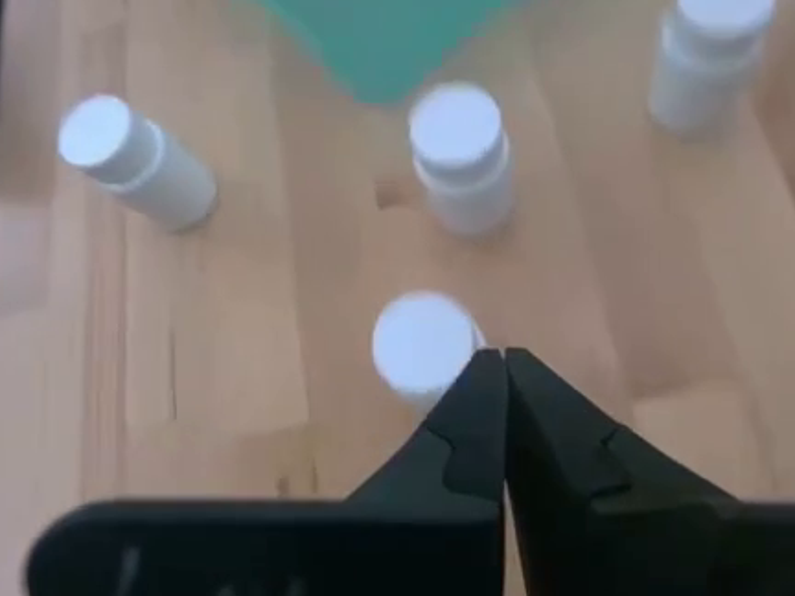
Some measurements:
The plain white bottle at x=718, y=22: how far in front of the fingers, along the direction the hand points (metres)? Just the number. 0.149
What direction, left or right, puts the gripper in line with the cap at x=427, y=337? left
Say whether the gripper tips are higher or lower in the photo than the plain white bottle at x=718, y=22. lower
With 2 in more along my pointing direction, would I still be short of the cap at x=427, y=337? yes
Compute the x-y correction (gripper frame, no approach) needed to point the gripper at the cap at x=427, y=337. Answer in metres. left 0.015 and down 0.034
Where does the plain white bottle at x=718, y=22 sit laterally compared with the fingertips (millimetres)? right 94
